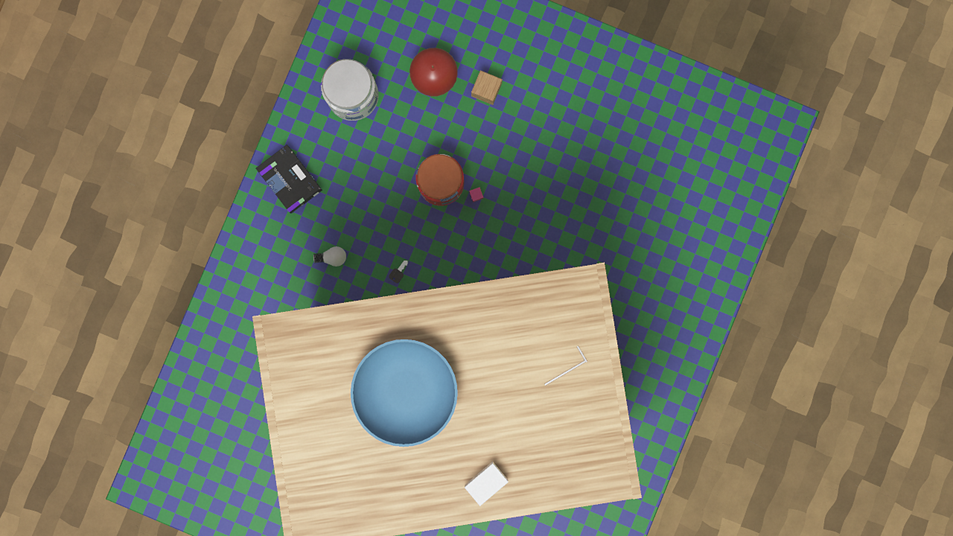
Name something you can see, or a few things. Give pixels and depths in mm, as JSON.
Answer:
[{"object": "jar", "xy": [350, 89], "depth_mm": 2005}, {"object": "bulb", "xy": [331, 257], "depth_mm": 2065}]

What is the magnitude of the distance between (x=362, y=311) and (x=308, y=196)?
1.937 ft

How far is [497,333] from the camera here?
5.007 ft

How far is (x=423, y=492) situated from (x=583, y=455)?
19.9cm

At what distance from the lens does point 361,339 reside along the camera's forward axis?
1525 millimetres

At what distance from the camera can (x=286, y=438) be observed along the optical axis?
1519 millimetres

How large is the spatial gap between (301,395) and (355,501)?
0.144 meters

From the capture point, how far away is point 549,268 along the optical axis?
2.096m

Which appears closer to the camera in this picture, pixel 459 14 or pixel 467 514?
pixel 467 514

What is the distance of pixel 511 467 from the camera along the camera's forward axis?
4.980 ft

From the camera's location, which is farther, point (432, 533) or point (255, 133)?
point (255, 133)

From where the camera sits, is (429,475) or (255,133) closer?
(429,475)

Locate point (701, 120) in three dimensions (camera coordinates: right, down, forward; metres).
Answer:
(0.379, -0.248, 2.109)

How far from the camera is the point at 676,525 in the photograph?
288.1 centimetres

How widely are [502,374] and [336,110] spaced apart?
2.257ft

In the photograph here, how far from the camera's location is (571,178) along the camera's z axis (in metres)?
2.104

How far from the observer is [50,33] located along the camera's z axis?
2.937 meters

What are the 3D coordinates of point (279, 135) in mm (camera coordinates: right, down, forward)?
(-331, -222, 2107)
